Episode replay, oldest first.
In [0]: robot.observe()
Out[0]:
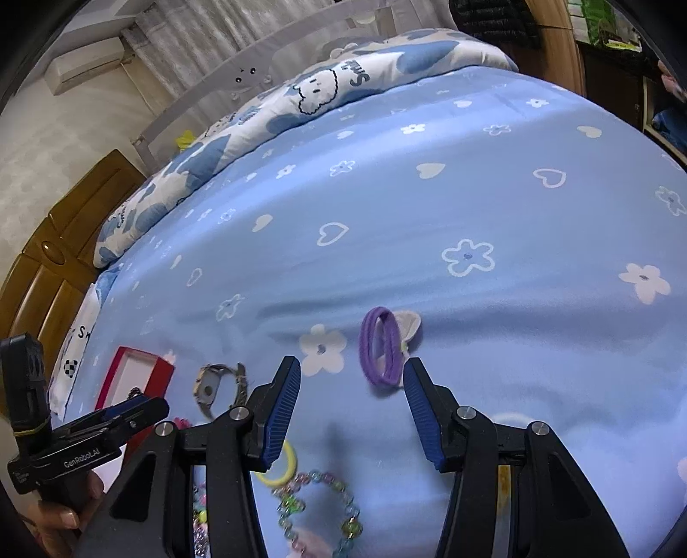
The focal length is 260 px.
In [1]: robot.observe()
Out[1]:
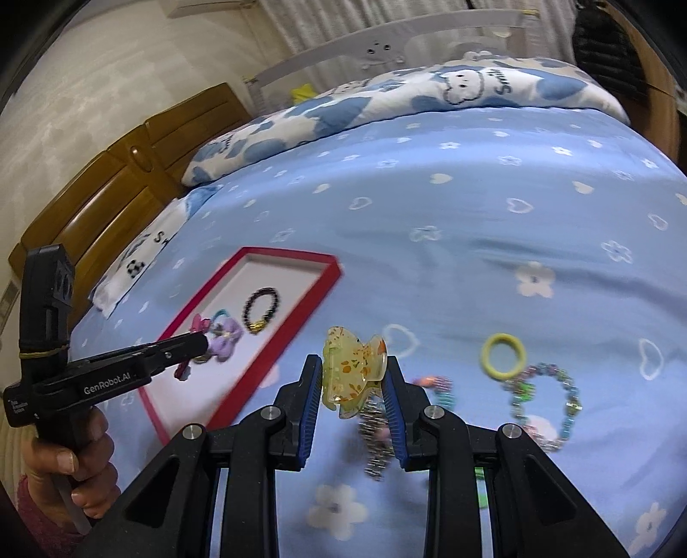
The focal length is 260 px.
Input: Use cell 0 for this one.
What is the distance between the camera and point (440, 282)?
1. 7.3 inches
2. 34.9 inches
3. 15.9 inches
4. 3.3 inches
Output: 1.
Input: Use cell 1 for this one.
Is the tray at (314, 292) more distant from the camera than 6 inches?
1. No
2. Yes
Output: 2.
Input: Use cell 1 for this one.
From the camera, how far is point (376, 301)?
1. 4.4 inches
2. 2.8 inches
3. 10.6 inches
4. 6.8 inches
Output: 3.
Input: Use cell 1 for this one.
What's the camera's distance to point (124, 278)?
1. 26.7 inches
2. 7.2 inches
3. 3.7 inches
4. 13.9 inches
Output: 1.
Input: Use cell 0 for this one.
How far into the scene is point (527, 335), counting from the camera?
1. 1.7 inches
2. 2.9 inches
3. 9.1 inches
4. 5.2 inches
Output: 4.
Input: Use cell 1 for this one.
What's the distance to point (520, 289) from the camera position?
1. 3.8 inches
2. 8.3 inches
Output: 2.
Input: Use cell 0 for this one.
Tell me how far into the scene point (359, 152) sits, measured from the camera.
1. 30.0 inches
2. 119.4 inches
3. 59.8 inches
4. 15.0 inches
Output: 4.
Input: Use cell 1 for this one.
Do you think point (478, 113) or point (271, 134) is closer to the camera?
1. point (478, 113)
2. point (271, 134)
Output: 1.
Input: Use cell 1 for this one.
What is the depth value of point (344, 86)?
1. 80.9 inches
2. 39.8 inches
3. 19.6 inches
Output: 2.
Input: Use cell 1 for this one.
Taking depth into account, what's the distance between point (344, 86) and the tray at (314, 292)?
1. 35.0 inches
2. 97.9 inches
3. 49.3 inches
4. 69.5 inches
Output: 3.
